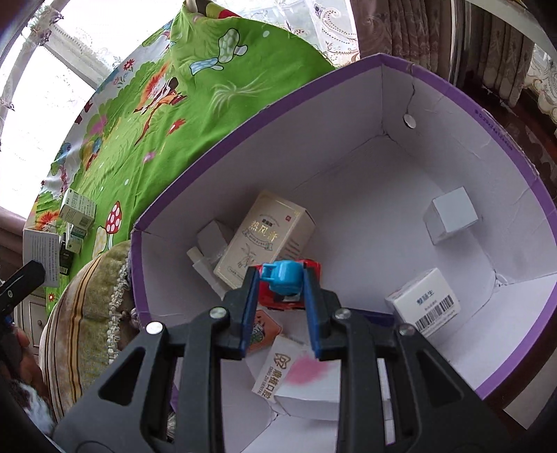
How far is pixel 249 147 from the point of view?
0.579 feet

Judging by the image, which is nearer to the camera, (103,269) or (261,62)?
(103,269)

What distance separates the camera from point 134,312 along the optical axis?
0.462 feet

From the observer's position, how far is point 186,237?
0.23 m

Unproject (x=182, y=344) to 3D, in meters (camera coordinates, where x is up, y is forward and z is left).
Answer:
(-0.046, 0.062, 0.036)

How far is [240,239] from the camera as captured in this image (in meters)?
0.20

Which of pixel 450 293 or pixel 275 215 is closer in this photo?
pixel 450 293

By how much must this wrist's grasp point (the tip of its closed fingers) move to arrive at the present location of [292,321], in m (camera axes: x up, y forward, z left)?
(-0.068, 0.068, -0.010)

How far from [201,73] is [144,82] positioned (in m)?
0.34

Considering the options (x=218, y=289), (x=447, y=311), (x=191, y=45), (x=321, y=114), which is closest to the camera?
(x=447, y=311)

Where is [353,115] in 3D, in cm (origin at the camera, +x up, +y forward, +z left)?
(10.4, 19.4, -7.4)

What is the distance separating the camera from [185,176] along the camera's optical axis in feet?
0.55

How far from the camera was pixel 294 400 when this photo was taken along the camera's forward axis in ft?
0.40

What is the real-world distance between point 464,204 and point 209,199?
24.1cm

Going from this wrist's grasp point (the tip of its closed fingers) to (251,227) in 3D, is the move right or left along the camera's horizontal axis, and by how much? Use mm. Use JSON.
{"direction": "left", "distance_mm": 30}

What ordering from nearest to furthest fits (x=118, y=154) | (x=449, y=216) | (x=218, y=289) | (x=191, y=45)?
(x=449, y=216) → (x=218, y=289) → (x=191, y=45) → (x=118, y=154)

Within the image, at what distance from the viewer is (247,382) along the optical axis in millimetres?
181

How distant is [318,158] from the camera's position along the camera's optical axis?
0.23 meters

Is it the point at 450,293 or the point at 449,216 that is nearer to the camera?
the point at 450,293

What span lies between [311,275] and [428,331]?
0.09m

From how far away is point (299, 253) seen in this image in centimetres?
21.5

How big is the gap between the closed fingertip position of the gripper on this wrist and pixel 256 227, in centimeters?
7.6

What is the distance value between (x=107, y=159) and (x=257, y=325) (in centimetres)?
44.9

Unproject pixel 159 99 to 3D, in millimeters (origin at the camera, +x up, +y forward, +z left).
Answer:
(223, 316, 234)

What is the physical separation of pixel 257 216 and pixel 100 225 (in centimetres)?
26.1

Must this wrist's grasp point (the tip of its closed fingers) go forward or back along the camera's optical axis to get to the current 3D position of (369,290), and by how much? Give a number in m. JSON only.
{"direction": "forward", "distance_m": 0.056}

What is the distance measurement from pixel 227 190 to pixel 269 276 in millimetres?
113
